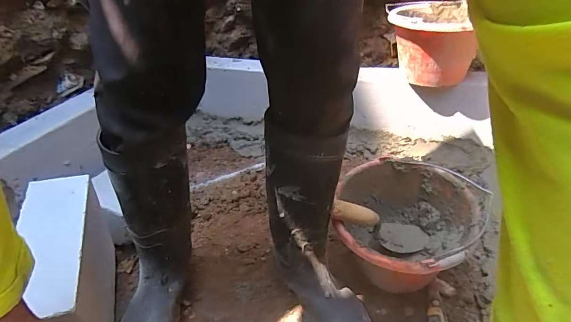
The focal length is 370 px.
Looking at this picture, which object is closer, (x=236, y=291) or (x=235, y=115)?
(x=236, y=291)

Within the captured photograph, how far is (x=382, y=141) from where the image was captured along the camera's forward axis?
107.5 cm

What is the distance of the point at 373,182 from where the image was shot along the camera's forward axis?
2.487 feet

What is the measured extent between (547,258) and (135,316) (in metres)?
0.62

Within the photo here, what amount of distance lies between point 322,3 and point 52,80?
919mm

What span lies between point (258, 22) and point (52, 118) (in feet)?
2.13

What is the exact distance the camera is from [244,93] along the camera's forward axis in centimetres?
120.7

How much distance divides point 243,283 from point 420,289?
1.127 ft

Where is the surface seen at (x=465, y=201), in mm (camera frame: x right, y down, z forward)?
(319, 72, 658)

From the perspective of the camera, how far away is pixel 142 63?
431mm

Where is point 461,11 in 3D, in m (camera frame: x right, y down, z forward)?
(0.474, -0.402, 0.995)

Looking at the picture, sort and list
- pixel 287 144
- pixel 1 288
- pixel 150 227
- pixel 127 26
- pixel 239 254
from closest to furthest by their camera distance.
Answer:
pixel 1 288
pixel 127 26
pixel 287 144
pixel 150 227
pixel 239 254

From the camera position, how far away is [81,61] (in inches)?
47.10

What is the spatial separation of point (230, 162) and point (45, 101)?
52.6cm

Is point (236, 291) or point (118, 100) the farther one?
point (236, 291)

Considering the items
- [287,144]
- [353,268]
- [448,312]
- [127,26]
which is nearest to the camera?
[127,26]

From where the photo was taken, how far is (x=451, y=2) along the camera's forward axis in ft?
3.27

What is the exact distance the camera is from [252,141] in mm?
1150

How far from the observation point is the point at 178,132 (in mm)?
558

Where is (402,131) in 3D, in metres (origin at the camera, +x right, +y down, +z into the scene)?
(0.338, -0.085, 1.069)

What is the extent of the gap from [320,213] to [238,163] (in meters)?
0.58

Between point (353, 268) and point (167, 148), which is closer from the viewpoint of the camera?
point (167, 148)

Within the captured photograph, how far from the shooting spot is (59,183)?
63.3 cm
